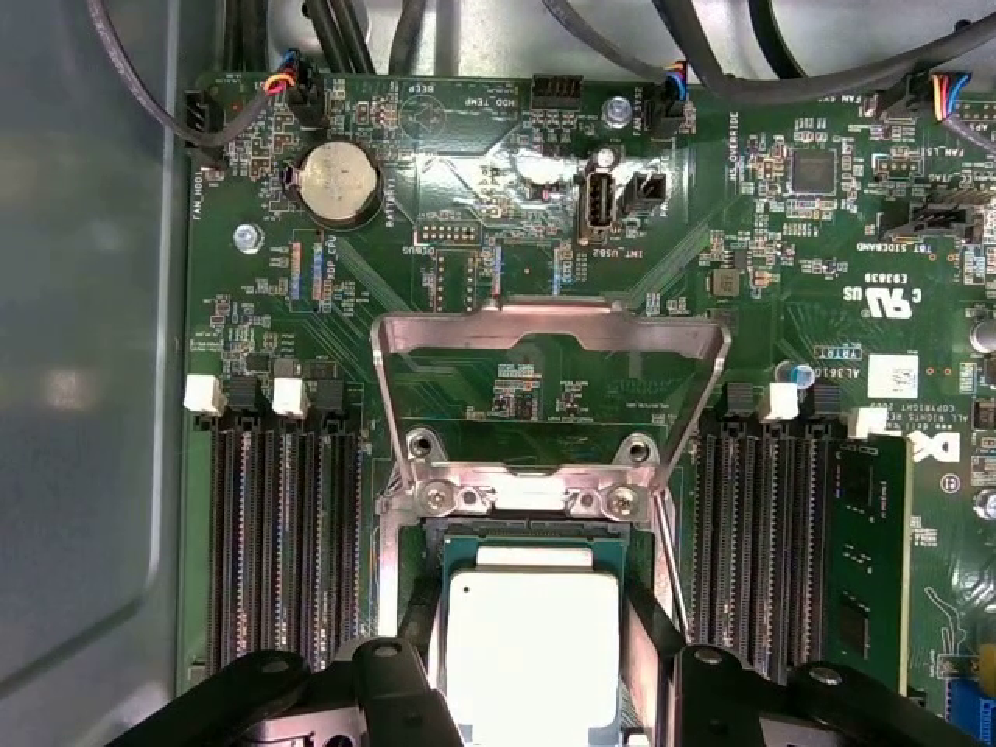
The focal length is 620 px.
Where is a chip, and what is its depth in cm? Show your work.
Location: (814, 167)
Opposite edges: (791, 171), (834, 171)
Span in pixels = 834 - 791 = 43 px
Actual span ~ 1.1 cm
Distance from the camera = focal length * actual span / span in pixels = 620 * 1.1 / 43 = 15.9 cm
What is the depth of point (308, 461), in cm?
15.7
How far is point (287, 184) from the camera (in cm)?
15.4
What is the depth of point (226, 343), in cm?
16.1
